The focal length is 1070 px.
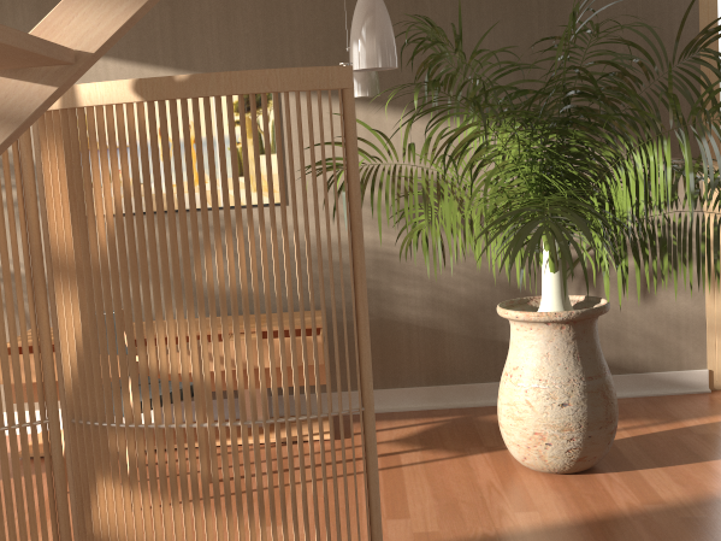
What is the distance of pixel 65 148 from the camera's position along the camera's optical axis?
240cm

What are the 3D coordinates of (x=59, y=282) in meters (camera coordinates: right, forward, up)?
(-0.71, 2.49, -0.03)

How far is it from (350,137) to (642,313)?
12.6 feet

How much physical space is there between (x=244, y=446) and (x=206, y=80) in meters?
0.82

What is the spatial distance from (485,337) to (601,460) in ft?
4.11

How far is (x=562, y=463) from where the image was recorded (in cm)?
453

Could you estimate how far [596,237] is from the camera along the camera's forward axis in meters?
4.45

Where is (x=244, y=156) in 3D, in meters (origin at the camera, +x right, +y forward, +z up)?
(-0.25, 2.33, 0.25)

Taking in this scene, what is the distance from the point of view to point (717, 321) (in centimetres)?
588

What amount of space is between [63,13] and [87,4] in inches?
2.1

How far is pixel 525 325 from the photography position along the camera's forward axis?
14.9ft

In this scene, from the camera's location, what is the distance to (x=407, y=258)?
5.82 metres

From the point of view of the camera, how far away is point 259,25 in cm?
567

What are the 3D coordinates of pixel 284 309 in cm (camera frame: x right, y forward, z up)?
(-42, 585, -21)

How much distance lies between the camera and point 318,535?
2448 mm

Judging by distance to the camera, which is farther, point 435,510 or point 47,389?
point 435,510

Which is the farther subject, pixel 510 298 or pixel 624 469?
pixel 510 298

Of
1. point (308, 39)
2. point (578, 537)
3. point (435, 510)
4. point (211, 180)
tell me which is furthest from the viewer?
point (308, 39)

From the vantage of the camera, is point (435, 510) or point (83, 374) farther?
point (435, 510)

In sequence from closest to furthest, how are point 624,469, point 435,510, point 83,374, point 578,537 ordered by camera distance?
1. point 83,374
2. point 578,537
3. point 435,510
4. point 624,469

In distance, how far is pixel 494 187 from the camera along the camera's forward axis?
15.2 feet

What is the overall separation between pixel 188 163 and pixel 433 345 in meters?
3.69

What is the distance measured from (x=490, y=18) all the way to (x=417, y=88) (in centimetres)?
185
